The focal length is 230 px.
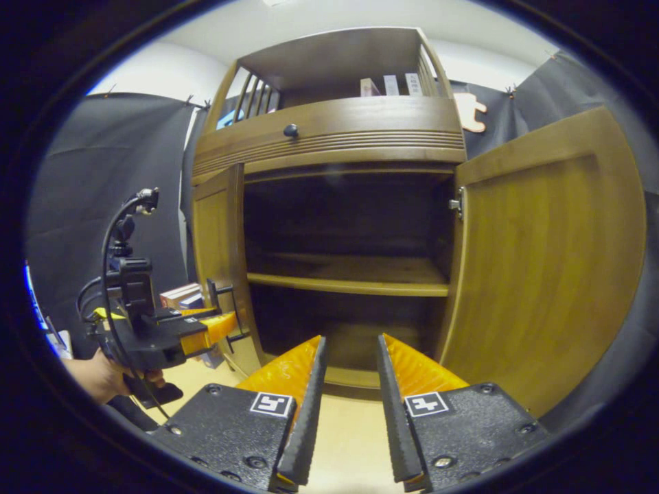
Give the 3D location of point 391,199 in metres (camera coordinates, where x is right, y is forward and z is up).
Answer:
(0.038, 0.130, 0.034)

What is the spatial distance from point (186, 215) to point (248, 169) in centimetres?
19.9

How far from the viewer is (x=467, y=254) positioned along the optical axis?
1.90 inches

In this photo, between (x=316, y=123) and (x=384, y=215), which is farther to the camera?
(x=384, y=215)

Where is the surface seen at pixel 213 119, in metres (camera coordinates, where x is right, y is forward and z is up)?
(-0.061, 0.082, 0.073)

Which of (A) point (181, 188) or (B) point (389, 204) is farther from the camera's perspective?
(A) point (181, 188)

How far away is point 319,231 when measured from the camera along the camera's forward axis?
0.489 feet

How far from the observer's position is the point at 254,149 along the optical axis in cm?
6.5

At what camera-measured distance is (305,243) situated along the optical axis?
6.04 inches

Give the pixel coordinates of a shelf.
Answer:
(349,281)

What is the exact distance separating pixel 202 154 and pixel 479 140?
0.691ft

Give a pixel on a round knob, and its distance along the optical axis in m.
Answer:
(290, 130), 0.055 m

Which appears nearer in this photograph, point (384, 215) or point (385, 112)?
point (385, 112)

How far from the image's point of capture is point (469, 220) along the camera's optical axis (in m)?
0.046

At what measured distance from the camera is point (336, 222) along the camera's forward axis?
0.144m

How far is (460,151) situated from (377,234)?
9.2 centimetres

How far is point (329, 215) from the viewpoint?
0.475ft

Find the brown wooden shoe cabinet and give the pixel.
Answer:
[328, 133]

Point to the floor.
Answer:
[349, 439]

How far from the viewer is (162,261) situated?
0.230 meters

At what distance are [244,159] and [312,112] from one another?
1.15 inches
